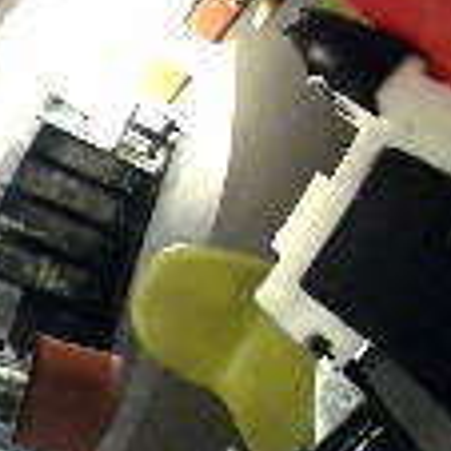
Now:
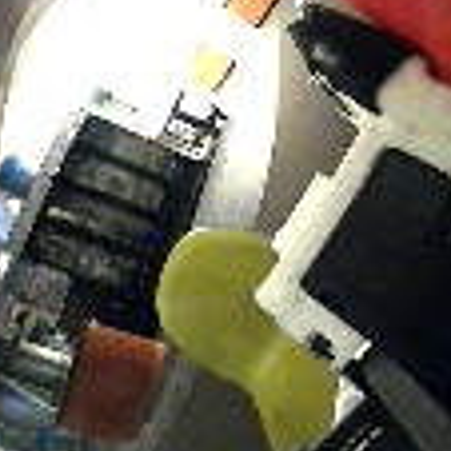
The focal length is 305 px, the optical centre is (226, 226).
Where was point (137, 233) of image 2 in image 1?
[88, 244]
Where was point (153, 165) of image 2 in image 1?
[107, 176]
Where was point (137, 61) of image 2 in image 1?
[95, 70]
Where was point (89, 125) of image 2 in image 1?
[44, 134]
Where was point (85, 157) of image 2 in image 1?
[39, 166]
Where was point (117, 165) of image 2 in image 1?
[71, 175]
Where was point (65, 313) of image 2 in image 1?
[18, 325]
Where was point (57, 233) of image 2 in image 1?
[8, 243]
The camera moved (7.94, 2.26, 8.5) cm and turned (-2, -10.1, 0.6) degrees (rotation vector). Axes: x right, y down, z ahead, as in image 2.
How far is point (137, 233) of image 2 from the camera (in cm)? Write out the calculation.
Match in image 1: (88, 244)
Lens distortion: too large to triangulate
Depth by eye ≈ 364.1 cm
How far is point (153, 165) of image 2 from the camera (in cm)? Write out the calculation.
Match in image 1: (107, 176)
Lens distortion: too large to triangulate
Depth by eye ≈ 364.9 cm
